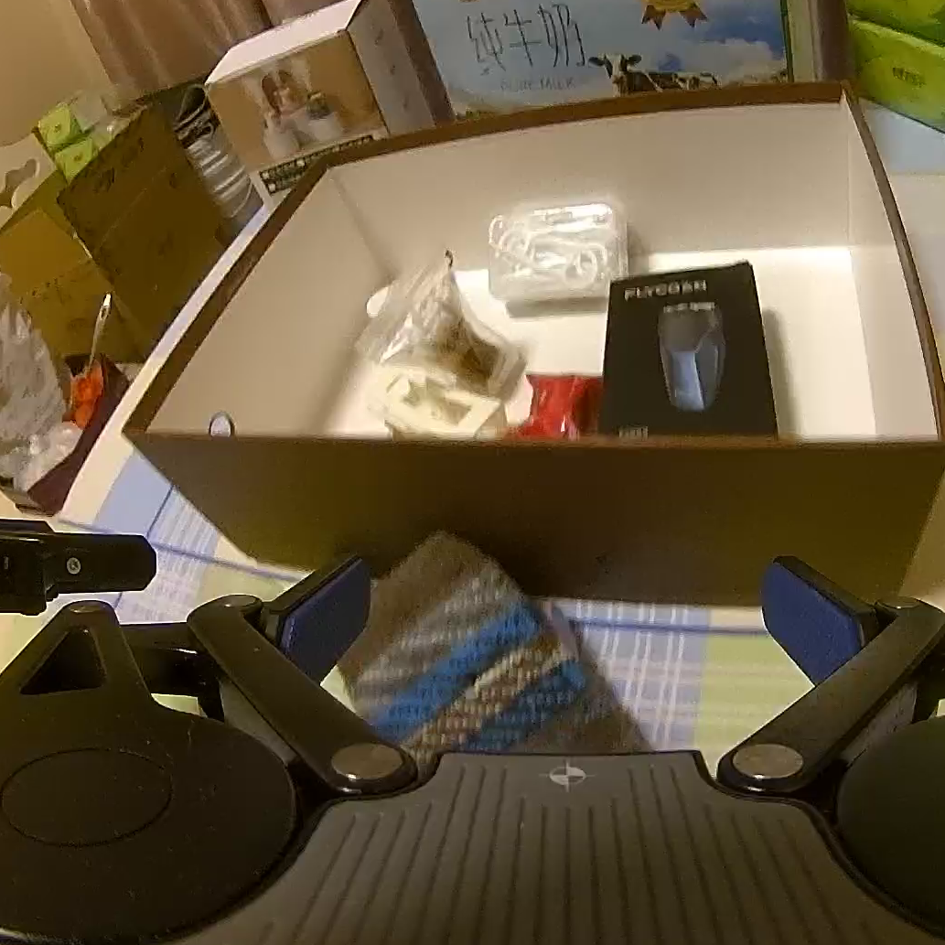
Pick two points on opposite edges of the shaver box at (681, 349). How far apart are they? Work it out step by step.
Physical size ≈ 7.7 cm
Edge pixels: (605, 350), (766, 348)
Apparent size = √((766 − 605)² + (350 − 348)²) = 161 px
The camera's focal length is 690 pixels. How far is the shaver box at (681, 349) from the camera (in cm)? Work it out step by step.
Depth = focal length × physical size / apparent size = 690 × 7.7 / 161 = 33.0 cm
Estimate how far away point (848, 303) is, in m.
0.372
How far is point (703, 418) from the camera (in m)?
0.290
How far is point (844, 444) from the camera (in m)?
0.180
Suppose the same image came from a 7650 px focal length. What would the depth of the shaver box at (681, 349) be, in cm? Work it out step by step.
Depth = focal length × physical size / apparent size = 7650 × 7.7 / 161 = 365.9 cm
